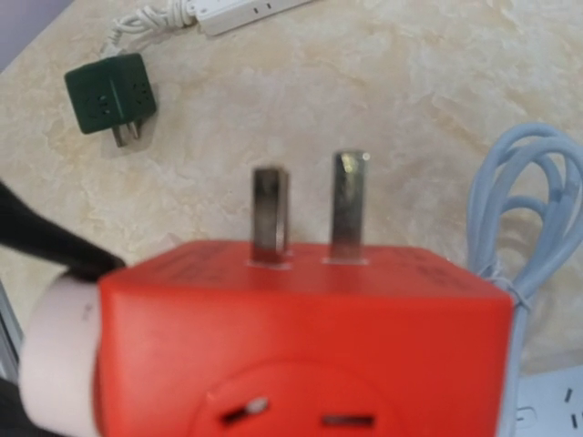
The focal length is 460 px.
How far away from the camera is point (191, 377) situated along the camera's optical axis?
6.0 centimetres

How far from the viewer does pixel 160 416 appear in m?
0.06

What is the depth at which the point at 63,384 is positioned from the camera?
0.248 feet

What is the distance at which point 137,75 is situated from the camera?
0.39 m

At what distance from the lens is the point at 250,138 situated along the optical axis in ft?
1.23

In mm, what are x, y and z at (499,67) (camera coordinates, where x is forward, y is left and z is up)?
(332, -165, 117)

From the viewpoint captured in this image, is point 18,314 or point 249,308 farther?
point 18,314

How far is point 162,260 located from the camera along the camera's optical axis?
8.2cm

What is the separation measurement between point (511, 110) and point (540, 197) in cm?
7.1

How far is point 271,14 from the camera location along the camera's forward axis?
419mm

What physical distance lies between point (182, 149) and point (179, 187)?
0.118 feet

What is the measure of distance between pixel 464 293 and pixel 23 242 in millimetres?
78

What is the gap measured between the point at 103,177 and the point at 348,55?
0.24 m

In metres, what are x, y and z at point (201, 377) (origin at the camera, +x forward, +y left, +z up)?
(0.060, 0.011, -0.021)

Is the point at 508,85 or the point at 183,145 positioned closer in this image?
the point at 508,85

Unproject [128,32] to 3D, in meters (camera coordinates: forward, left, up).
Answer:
(0.441, 0.161, 0.190)

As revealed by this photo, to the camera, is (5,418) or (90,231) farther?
(90,231)

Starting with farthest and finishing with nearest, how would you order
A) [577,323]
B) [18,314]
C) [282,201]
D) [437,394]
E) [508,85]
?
[18,314] > [508,85] > [577,323] > [282,201] > [437,394]

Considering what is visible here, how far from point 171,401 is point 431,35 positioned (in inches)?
14.69

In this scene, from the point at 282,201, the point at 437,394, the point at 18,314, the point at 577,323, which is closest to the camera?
the point at 437,394

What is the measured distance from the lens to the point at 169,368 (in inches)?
2.39

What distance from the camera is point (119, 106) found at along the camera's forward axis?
0.37m

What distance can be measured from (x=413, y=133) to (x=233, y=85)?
16.6 centimetres
